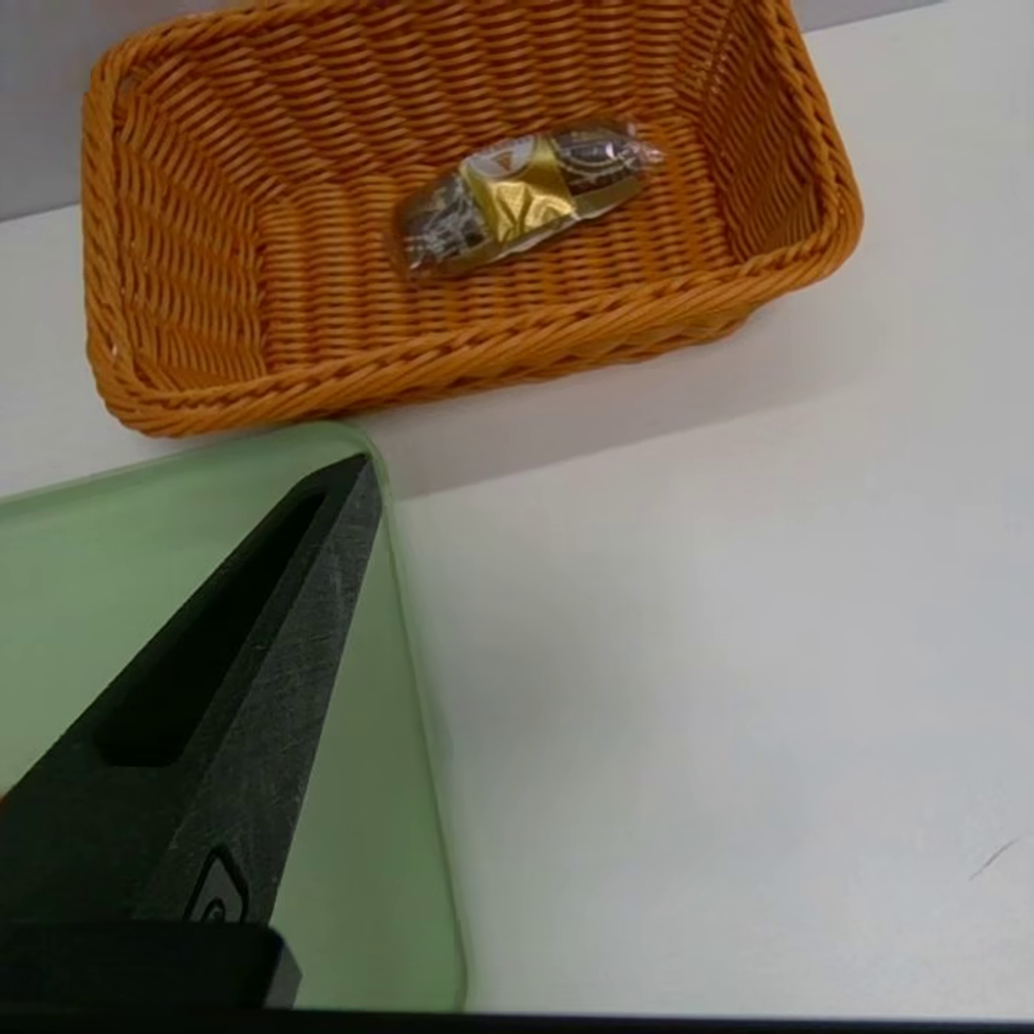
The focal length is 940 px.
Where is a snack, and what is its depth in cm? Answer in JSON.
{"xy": [543, 181], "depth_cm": 42.6}
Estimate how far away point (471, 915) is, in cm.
35.6
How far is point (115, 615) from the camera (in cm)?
40.1
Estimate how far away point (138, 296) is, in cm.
37.0
